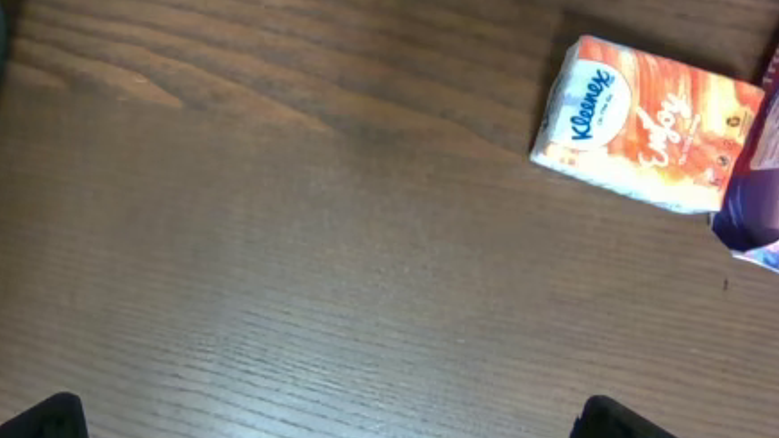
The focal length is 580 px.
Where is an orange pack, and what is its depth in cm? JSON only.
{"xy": [645, 129], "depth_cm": 22.9}
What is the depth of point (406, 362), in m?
0.269
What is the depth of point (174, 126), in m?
0.281
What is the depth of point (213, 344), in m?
0.279
